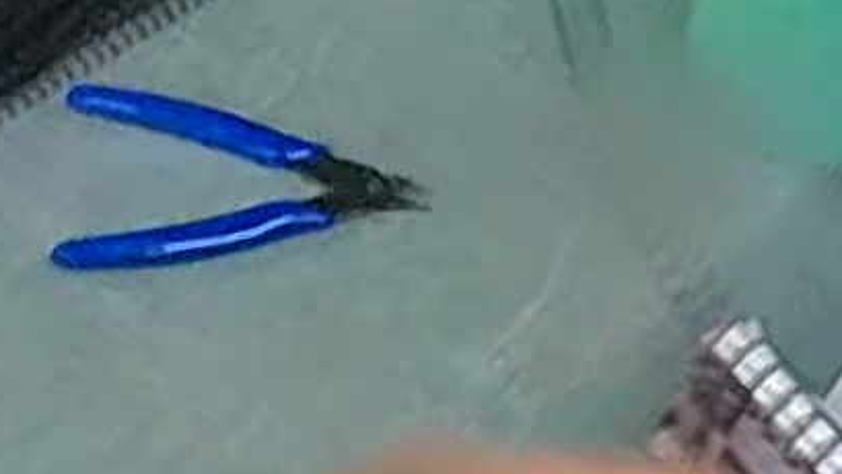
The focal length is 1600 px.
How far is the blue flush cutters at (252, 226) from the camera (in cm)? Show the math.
Endpoints: (50, 258), (421, 196)
Physical size ≈ 12.9 cm
Size in pixels = √((421 - 50)² + (258 - 196)²) = 376 px
Depth = focal length · physical size / size in pixels = 1600 · 12.9 / 376 = 54.9 cm
